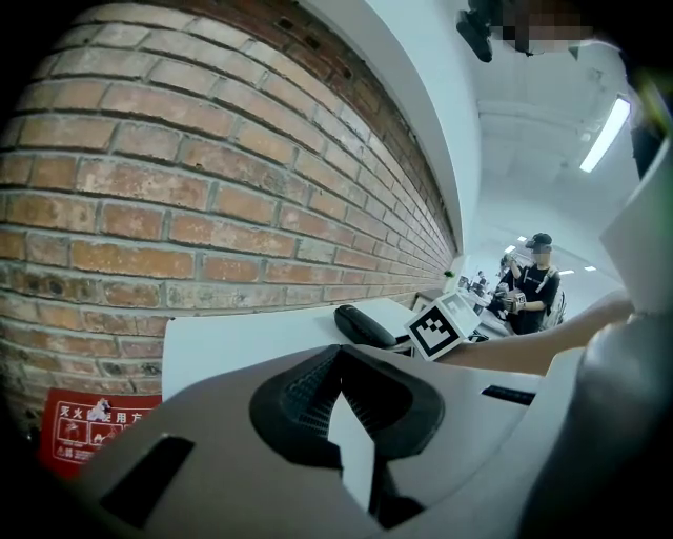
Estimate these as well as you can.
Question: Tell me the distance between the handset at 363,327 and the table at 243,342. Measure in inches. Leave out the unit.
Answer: 9.1

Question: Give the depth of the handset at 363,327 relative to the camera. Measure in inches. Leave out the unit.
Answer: 12.6

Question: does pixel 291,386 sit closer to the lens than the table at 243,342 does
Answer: Yes.

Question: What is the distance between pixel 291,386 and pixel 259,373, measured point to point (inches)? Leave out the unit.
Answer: 0.9

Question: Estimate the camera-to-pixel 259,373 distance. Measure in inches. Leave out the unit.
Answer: 2.7

